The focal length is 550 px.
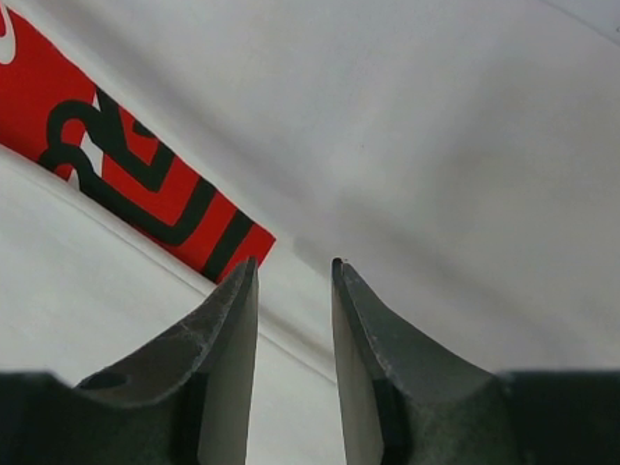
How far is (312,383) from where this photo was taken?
0.665ft

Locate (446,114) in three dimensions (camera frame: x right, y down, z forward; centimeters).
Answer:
(4.3, -3.7, 17.2)

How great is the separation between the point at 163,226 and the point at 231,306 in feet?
0.322

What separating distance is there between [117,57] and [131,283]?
84 mm

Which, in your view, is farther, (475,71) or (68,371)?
(68,371)

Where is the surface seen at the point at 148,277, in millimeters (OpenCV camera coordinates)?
(-61, 17, 206)

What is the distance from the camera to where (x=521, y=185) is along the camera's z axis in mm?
172

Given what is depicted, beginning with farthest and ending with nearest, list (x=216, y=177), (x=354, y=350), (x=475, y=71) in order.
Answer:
(x=216, y=177) → (x=475, y=71) → (x=354, y=350)

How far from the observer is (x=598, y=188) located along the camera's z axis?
6.60 inches

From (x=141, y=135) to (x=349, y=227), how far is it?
0.082m

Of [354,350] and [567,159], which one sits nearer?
[354,350]

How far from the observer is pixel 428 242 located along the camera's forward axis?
0.182 metres

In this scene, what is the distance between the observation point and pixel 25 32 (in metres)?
0.193

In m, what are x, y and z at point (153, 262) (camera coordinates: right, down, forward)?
(-0.058, 0.011, 0.201)

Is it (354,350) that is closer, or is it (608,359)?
(354,350)

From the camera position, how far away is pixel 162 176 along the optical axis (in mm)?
196

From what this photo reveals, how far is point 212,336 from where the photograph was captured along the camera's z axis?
9.5 cm

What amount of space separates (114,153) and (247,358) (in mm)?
113

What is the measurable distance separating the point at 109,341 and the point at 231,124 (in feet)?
0.332

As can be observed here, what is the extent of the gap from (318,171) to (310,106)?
0.072 feet

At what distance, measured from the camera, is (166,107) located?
0.622 feet

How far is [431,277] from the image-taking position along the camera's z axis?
0.606 feet

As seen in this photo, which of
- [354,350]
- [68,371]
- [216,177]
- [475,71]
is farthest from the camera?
[68,371]
